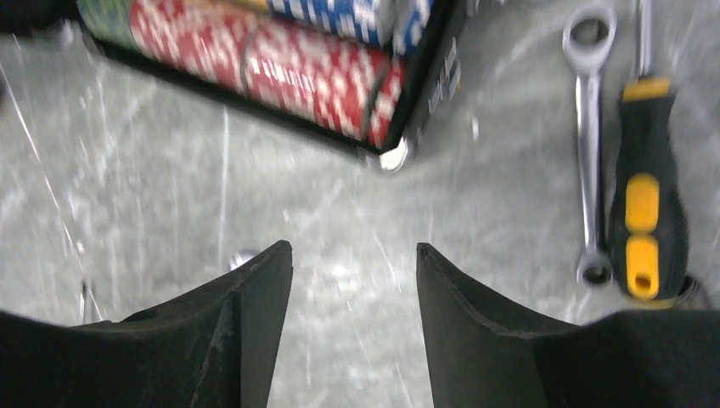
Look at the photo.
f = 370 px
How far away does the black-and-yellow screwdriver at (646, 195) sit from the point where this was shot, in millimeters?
That's 161 mm.
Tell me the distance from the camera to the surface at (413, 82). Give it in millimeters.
Close to 162 mm.
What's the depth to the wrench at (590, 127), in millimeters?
179 mm from the camera.
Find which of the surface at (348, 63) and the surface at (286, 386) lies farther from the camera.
It's the surface at (286, 386).
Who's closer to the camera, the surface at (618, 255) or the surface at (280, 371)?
That would be the surface at (618, 255).
